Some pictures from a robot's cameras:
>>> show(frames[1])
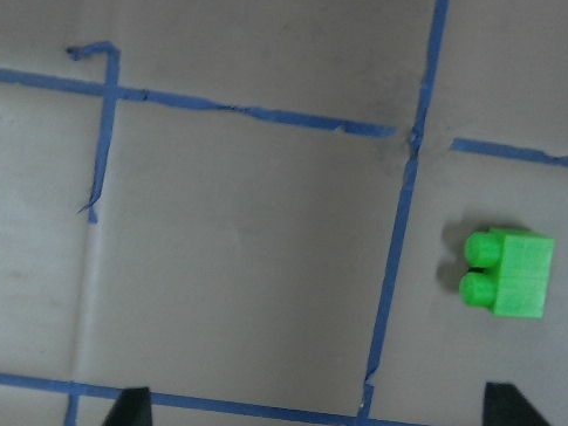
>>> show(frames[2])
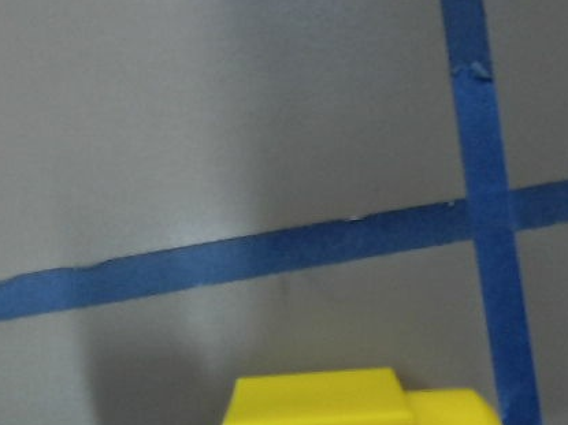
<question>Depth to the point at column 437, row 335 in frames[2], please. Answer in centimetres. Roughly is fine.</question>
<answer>The point at column 437, row 335 in frames[2] sits about 17 centimetres away.</answer>
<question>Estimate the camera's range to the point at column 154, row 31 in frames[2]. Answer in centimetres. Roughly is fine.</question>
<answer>I'd say 16 centimetres.</answer>
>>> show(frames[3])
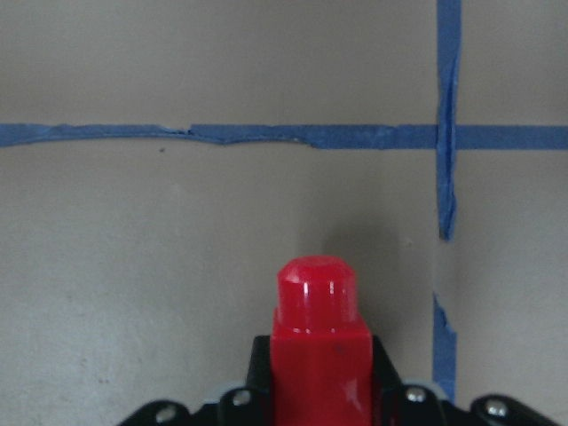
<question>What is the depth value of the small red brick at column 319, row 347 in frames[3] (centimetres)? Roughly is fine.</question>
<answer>Approximately 13 centimetres.</answer>
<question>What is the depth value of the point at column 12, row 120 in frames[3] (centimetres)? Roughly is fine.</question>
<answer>Approximately 17 centimetres.</answer>
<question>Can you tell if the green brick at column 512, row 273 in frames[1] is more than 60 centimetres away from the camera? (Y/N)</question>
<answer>N</answer>
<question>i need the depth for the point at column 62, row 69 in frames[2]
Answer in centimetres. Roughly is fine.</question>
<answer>16 centimetres, roughly.</answer>
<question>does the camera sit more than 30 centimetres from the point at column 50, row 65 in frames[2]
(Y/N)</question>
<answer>N</answer>
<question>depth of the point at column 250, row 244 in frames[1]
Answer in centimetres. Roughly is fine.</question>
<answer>Its depth is about 43 centimetres.</answer>
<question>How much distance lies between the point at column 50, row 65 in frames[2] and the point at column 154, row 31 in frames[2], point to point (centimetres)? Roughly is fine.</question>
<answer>Roughly 3 centimetres in a straight line.</answer>
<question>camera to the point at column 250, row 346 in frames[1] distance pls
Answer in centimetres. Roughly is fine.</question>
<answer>Close to 45 centimetres.</answer>
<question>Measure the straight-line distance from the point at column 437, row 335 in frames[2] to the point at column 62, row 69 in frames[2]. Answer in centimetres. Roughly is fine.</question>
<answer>12 centimetres or so.</answer>
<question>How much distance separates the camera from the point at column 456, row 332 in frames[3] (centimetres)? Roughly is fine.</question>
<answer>Roughly 17 centimetres from the viewpoint.</answer>
